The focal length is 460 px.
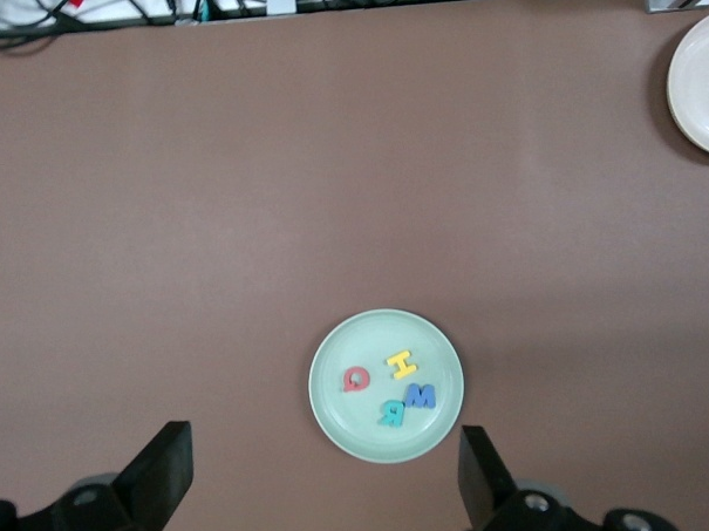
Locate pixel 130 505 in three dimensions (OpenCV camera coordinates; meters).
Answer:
(-0.056, 0.060, 0.111)

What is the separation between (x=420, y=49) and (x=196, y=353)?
1.677ft

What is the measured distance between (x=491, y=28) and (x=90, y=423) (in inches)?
30.17

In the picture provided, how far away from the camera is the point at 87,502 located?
101 millimetres

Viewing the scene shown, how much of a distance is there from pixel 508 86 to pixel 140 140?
0.51 m

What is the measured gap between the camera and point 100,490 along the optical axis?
0.11 meters

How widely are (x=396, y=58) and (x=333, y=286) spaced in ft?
1.05

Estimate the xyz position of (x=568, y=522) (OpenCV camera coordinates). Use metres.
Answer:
(0.048, 0.058, 0.100)

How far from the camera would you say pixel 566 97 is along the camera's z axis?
61.8cm

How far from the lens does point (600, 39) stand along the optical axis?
0.62 m

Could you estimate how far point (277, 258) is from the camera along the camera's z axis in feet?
2.01

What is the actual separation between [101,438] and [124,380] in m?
0.09

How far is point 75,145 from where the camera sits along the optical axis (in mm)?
619

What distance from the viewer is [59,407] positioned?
0.61 metres

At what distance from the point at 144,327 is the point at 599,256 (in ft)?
2.05

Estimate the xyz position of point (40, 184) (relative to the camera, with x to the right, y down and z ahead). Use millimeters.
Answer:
(-429, -110, 618)

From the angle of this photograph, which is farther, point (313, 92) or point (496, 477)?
point (313, 92)

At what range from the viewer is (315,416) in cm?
60.9

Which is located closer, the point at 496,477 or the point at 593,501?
the point at 496,477

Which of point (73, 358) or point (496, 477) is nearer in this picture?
point (496, 477)

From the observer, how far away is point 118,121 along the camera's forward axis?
620 millimetres
